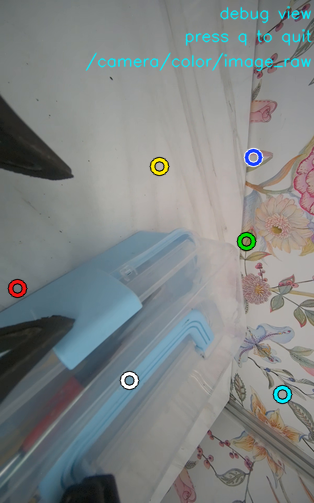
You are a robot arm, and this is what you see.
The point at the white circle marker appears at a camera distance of 10.3 cm.
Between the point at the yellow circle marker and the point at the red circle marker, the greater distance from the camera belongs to the point at the yellow circle marker.
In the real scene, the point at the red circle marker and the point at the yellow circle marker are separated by 21.5 cm, point to point.
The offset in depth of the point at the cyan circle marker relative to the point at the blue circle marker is 6.8 cm.
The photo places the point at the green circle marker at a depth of 50.0 cm.
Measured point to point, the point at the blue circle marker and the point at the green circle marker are 21.9 cm apart.
